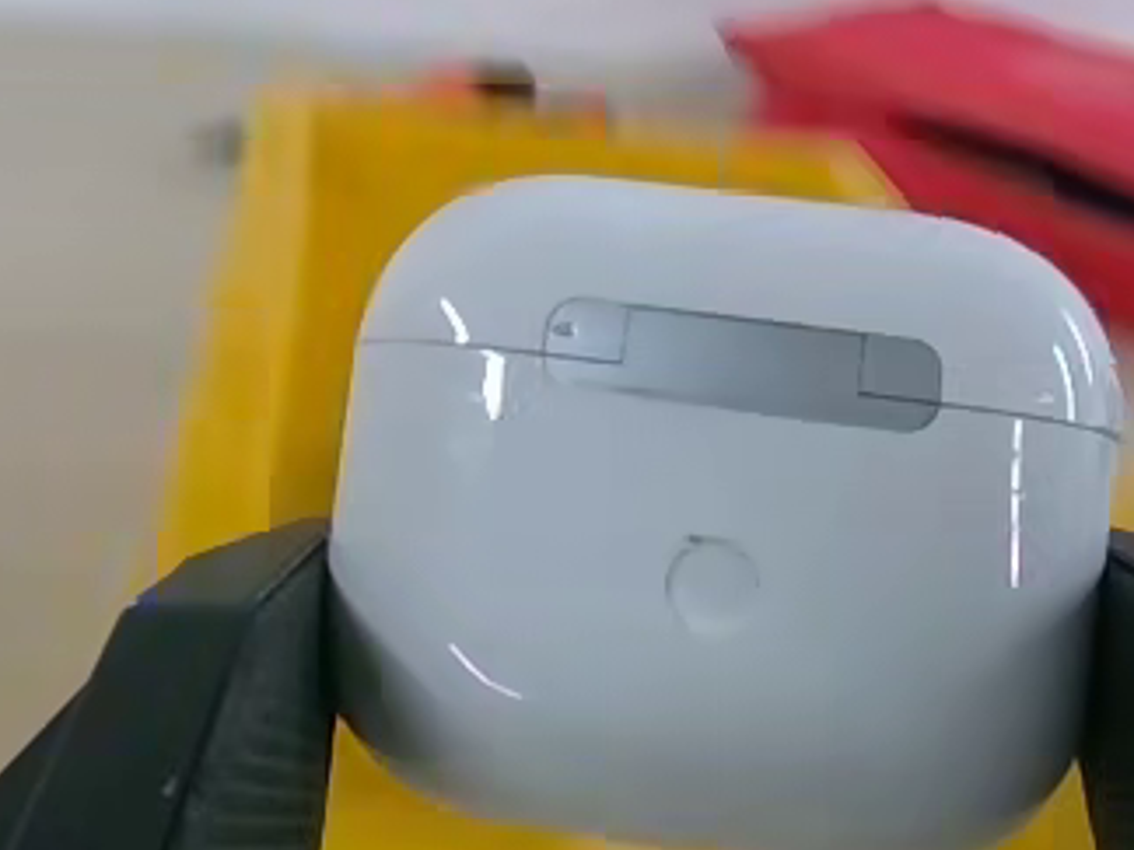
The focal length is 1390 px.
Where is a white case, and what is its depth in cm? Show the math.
Pixel: (726, 501)
Opposite edges: (342, 476), (1100, 568)
Apparent size = √((1100 - 342)² + (568 - 476)²) = 764 px
Real size ≈ 5.0 cm
Depth = focal length · real size / apparent size = 1390 · 5.0 / 764 = 9.1 cm
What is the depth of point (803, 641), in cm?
8.6
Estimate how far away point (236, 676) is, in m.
0.075
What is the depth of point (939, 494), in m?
0.086
